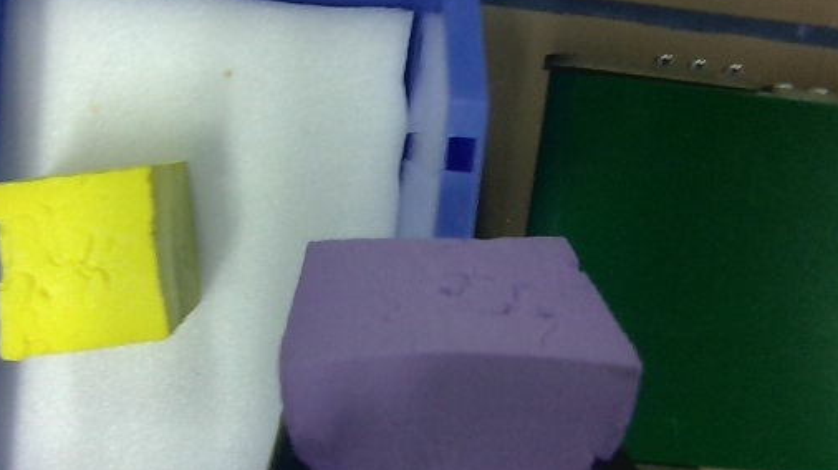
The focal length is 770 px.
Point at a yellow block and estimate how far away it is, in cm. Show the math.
Position in the image: (96, 247)
Endpoints: (83, 175), (103, 345)
Apparent span = sqrt((103 - 83)^2 + (345 - 175)^2) = 171 px
Actual span: about 6.0 cm
Depth = focal length * actual span / apparent span = 770 * 6.0 / 171 = 27.0 cm
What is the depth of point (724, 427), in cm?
30.1
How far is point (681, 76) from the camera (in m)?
0.29
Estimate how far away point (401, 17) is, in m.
0.32
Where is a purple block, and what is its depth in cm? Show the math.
Position in the image: (461, 373)
Endpoints: (285, 404), (633, 404)
Apparent span = 633 - 285 = 348 px
Actual span: about 5.8 cm
Depth = focal length * actual span / apparent span = 770 * 5.8 / 348 = 12.8 cm
